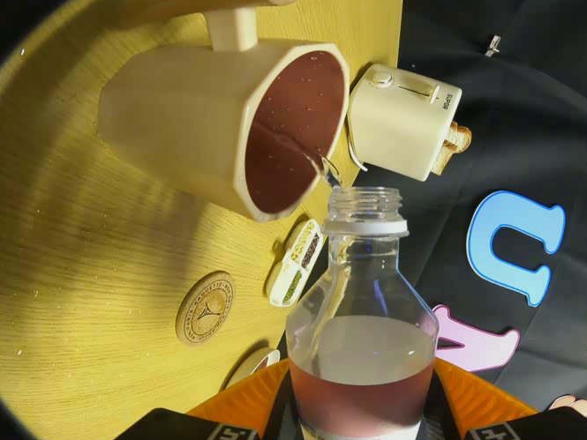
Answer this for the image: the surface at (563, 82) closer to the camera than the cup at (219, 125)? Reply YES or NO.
NO
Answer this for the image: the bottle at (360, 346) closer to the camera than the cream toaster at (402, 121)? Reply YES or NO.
YES
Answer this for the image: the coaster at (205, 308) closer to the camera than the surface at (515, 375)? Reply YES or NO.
YES
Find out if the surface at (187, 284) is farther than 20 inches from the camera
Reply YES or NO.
NO
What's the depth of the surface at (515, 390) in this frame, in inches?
approx. 19.1 inches
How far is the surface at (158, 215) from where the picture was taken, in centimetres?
approx. 18.9 centimetres
